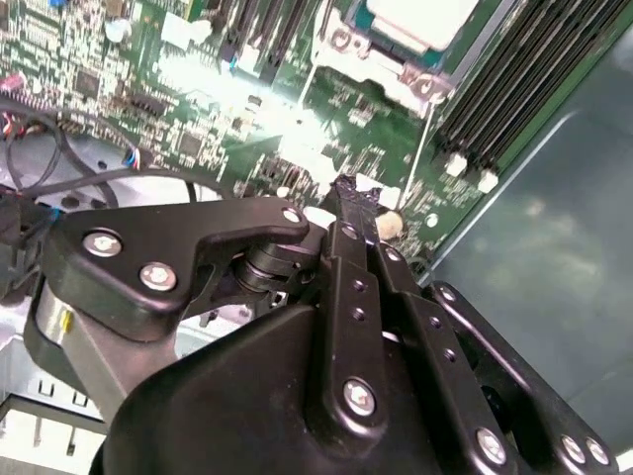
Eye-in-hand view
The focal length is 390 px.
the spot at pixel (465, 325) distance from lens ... 108 mm
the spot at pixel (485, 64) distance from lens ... 187 mm
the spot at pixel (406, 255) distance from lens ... 255 mm
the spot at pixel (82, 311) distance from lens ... 69 mm
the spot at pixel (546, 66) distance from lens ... 186 mm
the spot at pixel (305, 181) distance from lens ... 229 mm
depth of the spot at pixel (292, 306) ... 89 mm
